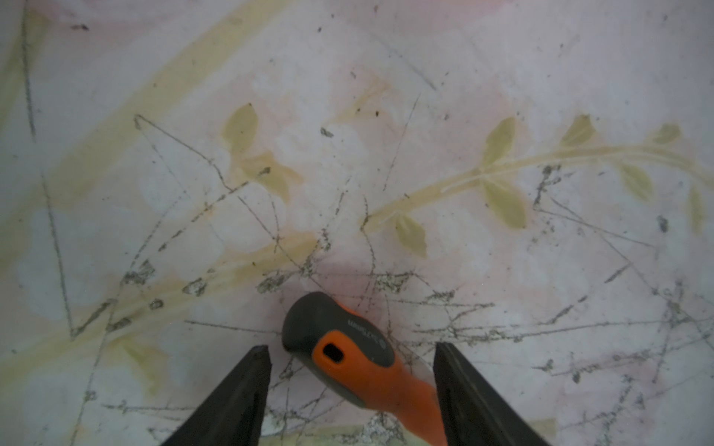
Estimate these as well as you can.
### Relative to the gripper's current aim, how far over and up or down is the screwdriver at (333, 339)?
Left: 0.006 m; up: 0.016 m.

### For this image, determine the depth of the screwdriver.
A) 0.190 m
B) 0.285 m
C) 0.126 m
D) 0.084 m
D

